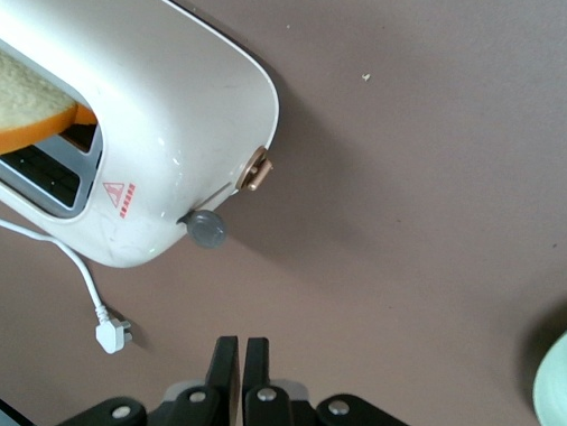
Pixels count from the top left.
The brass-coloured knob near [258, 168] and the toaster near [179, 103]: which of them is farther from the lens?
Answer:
the brass-coloured knob
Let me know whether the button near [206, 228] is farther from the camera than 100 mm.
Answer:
yes
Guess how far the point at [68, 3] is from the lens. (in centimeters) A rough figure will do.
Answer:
24 cm
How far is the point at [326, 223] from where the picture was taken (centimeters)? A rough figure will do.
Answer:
39 cm
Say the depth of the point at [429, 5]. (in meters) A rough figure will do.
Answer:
0.30 m
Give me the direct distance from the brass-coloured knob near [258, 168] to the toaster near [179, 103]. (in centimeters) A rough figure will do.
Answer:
12 cm
